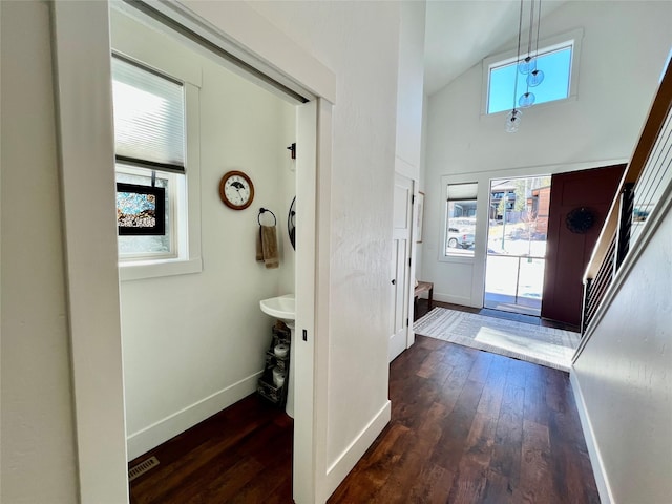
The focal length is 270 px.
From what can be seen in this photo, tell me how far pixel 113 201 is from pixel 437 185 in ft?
17.9

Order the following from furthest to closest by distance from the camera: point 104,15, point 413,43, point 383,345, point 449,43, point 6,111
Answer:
1. point 449,43
2. point 413,43
3. point 383,345
4. point 104,15
5. point 6,111

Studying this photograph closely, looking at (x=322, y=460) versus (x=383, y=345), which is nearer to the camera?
(x=322, y=460)

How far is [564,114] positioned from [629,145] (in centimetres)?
94

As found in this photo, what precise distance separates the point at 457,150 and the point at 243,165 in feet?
14.3

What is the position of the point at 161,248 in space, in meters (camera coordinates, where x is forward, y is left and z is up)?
(1.84, 1.18, 0.02)

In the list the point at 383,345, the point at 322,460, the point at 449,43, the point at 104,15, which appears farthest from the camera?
the point at 449,43

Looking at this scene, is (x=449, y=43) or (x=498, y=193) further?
(x=498, y=193)

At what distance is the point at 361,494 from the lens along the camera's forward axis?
148 centimetres

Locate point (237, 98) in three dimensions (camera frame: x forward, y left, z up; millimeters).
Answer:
(2059, 741, 1161)

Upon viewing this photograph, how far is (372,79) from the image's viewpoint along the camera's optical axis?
1583mm

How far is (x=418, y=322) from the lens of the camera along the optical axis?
4137 millimetres

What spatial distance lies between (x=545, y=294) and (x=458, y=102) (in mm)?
3664

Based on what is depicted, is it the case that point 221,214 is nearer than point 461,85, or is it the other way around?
point 221,214

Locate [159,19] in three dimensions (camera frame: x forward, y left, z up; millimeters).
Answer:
(723, 469, 617)

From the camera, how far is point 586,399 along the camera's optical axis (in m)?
2.07

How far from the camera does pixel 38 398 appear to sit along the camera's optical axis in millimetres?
522

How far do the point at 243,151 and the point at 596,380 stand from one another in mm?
3076

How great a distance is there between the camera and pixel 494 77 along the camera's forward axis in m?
4.77

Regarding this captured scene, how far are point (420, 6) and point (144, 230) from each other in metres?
3.59

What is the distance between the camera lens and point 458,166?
5.07 metres

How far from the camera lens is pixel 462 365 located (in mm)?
2908

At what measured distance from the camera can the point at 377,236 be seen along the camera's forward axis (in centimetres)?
178
